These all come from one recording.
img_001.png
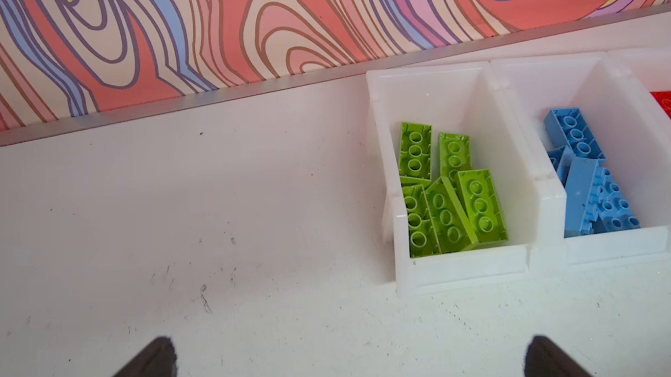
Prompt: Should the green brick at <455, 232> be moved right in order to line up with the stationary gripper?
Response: No

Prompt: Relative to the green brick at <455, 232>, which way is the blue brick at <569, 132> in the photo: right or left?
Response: Right

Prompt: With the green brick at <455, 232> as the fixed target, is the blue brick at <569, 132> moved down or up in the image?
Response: Down

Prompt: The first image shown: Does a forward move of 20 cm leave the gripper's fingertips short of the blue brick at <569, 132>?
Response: Yes

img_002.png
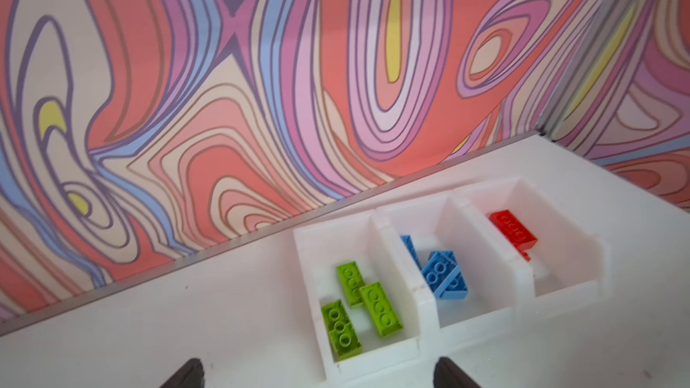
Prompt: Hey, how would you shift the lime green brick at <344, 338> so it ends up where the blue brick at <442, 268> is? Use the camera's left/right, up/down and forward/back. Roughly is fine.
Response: 13 cm to the right; 8 cm up; 3 cm forward

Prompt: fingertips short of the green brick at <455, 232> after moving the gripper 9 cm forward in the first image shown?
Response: Yes

